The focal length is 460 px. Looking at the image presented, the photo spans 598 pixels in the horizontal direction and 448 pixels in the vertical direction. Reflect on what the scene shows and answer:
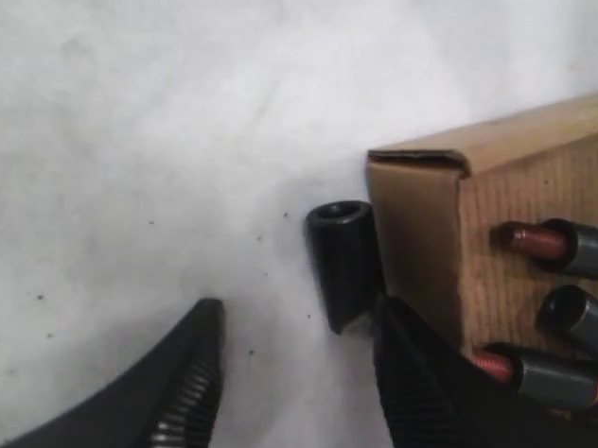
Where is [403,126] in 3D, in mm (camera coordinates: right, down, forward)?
(32, -30, 140)

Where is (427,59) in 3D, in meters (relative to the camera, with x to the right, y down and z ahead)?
(0.039, -0.050, 0.140)

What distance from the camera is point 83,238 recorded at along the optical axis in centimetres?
11.6

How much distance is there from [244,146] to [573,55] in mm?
121

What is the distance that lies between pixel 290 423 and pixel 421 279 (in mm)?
67

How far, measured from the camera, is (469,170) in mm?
96

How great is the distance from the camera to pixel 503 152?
0.098 m

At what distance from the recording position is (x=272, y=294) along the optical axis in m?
0.138

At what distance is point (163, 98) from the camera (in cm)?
11.6

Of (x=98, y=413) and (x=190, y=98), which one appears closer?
(x=98, y=413)

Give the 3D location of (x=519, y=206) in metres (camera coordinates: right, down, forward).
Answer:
(0.073, -0.006, 0.155)

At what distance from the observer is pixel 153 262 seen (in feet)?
0.404

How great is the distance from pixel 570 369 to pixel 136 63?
0.525ft

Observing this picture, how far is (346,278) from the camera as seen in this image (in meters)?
0.123

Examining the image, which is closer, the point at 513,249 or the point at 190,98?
the point at 190,98

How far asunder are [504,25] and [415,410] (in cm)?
12.3

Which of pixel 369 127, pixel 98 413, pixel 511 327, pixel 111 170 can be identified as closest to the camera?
pixel 98 413

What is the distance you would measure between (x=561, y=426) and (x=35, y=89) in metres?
0.120

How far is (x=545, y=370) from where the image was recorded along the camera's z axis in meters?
0.149

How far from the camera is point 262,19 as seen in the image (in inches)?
4.73

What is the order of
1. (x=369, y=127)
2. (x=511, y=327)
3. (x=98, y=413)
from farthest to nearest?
(x=511, y=327), (x=369, y=127), (x=98, y=413)
